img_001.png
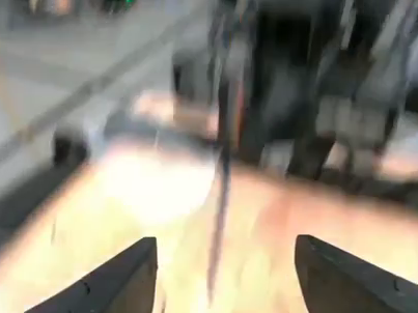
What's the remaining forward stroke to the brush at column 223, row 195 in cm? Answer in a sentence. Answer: In the gripper's forward direction, the gap from the tips to the brush at column 223, row 195 measures 39.7 centimetres.
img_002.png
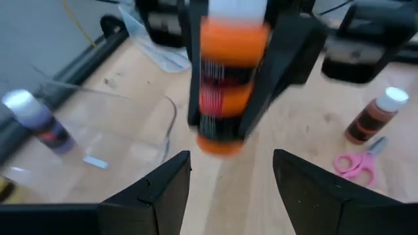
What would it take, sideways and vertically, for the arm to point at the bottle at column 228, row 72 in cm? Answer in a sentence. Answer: In the plane normal to the approach direction, the tool must move to align with the bottle at column 228, row 72 by 0.2 centimetres left and 4.2 centimetres up.
